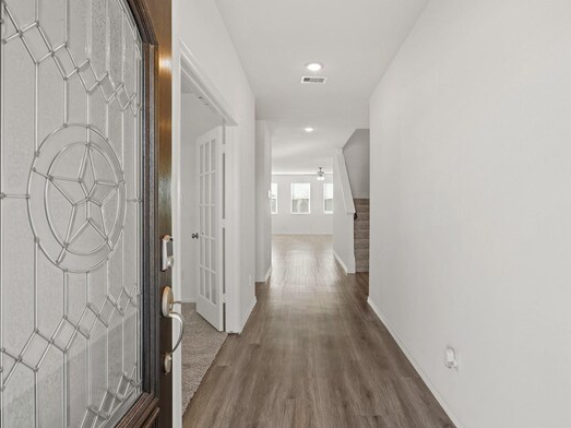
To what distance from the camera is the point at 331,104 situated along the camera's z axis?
16.0ft

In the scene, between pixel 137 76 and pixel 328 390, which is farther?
pixel 328 390

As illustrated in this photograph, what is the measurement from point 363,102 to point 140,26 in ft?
13.3

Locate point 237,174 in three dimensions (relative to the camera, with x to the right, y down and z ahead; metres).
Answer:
(-0.44, -0.37, 3.61)

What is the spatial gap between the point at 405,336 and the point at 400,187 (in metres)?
1.21

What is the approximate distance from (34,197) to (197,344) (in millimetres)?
2907

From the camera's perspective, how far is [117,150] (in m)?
0.97

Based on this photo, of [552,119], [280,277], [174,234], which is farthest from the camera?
[280,277]

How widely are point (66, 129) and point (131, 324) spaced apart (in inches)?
20.3

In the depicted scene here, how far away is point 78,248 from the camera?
823mm

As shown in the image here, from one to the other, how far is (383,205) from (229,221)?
5.06 ft

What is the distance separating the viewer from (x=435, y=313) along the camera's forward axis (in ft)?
7.66

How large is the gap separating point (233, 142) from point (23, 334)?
3019 millimetres

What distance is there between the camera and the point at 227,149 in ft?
11.7

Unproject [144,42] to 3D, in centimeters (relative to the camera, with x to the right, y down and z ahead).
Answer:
(-37, -45, 103)

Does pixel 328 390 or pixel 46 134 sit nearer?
pixel 46 134

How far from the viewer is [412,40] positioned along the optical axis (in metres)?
2.82

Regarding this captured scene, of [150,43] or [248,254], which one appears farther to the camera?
[248,254]

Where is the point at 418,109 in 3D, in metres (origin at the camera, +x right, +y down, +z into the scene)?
(0.96, -0.75, 2.69)

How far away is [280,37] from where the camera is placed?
3.05m

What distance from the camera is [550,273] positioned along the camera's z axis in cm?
125

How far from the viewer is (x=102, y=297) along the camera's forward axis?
0.91 m

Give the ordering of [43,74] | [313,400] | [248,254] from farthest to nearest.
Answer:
[248,254] > [313,400] > [43,74]
